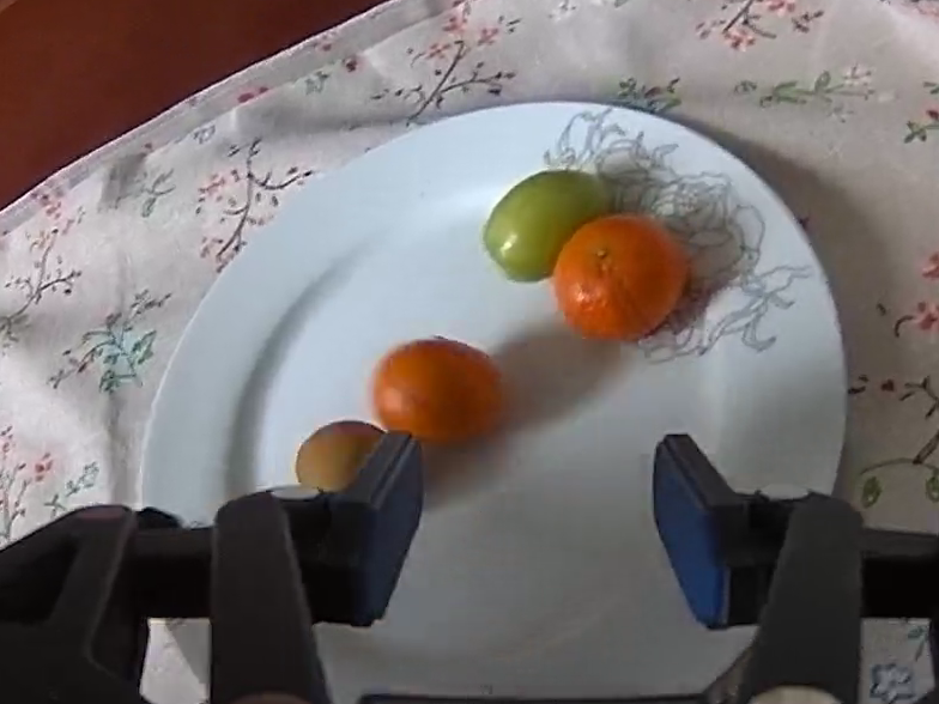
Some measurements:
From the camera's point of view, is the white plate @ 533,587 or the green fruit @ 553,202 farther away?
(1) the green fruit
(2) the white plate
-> (1)
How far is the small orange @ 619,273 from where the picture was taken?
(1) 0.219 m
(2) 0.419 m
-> (1)
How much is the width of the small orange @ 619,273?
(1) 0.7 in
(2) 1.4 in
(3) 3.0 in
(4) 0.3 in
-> (2)
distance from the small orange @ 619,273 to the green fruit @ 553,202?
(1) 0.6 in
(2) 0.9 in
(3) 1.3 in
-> (3)
